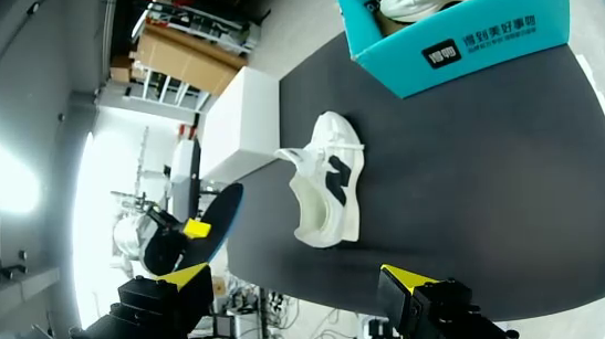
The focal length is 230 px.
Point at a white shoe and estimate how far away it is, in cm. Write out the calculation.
Pixel: (331, 162)
Edge pixels: (291, 187), (361, 171)
Apparent span = √((361 - 291)² + (187 - 171)²) = 72 px
Actual span ≈ 14.5 cm
Depth = focal length · actual span / apparent span = 230 · 14.5 / 72 = 46.3 cm
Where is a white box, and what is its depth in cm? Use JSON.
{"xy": [242, 124], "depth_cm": 63.9}
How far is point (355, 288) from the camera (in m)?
0.44
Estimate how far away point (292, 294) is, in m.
0.58
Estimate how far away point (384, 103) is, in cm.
43.7
